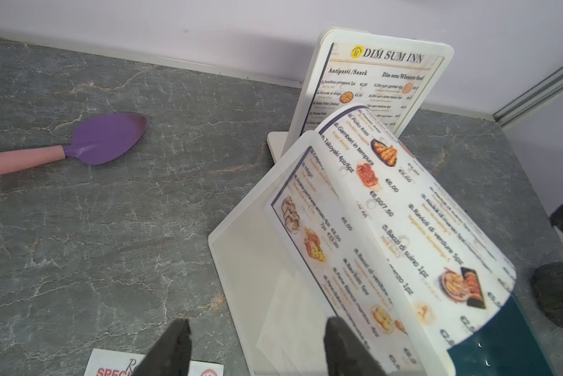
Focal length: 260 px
**Which side should I shove the purple trowel from, left or right, so it slides out of the frame across the closer side edge? Return JSON.**
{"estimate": "right"}

**From the camera's view, does the purple trowel add to the count of things on the gripper's right side? Return JSON.**
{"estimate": "no"}

